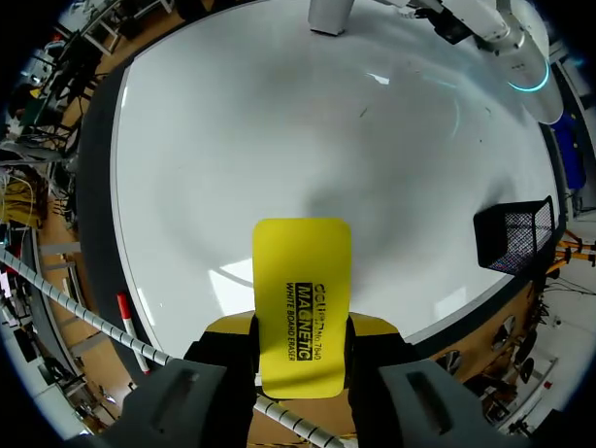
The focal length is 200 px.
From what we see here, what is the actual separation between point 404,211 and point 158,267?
27.9 centimetres

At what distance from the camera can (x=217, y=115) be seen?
7.64 inches

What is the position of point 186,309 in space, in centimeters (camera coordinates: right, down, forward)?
(-12.8, 9.8, 19.6)

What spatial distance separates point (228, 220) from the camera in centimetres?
19.3

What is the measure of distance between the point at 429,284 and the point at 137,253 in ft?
1.151

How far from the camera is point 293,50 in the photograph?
191mm

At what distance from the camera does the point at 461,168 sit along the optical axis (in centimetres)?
18.4

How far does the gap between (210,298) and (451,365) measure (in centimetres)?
35.4

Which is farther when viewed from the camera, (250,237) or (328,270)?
(250,237)

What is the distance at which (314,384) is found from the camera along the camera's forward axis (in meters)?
0.085

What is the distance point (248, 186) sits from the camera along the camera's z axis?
0.632 feet

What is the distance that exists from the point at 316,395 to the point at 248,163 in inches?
7.79

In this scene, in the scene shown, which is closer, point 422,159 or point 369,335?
point 369,335

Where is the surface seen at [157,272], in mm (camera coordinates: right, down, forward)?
(-167, 57, 197)

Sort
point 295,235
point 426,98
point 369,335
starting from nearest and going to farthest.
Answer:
1. point 369,335
2. point 295,235
3. point 426,98

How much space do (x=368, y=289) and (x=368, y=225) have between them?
2.49 inches

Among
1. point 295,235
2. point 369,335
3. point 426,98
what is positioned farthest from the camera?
point 426,98

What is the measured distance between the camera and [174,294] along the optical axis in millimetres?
196

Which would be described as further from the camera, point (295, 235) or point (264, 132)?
point (264, 132)

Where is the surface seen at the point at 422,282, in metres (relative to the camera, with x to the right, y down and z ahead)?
(0.136, 0.063, 0.187)

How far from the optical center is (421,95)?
18.5cm

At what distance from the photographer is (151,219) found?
19.7 centimetres

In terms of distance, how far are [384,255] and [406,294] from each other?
5.4 centimetres
